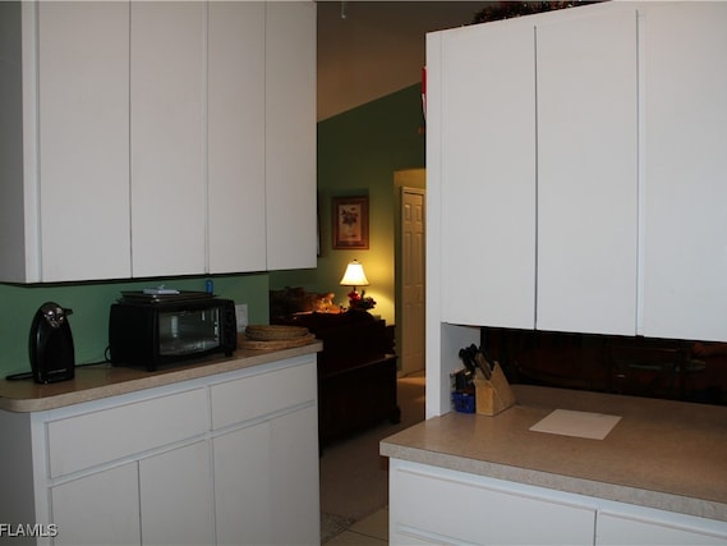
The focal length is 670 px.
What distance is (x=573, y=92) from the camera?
188cm

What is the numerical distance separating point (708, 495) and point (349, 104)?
6.42 m

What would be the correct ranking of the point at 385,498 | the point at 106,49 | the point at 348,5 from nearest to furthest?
the point at 106,49 < the point at 385,498 < the point at 348,5

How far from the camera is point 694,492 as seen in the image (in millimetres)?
1492

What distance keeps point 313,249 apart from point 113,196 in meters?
1.11

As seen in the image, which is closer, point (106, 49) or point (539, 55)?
point (539, 55)

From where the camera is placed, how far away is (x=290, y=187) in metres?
3.14

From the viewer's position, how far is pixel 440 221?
6.90 ft

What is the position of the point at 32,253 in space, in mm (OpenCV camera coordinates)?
(-1057, -61, 2164)

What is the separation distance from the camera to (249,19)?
2.90 m

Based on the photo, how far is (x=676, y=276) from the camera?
1.75 metres

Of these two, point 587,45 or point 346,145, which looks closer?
point 587,45

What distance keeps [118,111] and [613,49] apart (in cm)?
166

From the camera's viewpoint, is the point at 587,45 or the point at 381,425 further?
the point at 381,425

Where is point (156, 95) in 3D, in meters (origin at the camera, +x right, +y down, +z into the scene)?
(-0.77, -0.67, 2.53)

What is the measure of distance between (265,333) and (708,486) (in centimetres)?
197

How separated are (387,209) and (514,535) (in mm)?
5988

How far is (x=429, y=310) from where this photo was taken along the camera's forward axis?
2.14 m

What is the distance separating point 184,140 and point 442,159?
1.11 metres

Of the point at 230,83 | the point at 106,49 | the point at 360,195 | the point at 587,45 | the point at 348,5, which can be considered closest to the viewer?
the point at 587,45

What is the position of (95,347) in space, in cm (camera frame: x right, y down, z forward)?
(-106, 29, 268)

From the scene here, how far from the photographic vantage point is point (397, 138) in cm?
752

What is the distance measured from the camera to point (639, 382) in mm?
3426
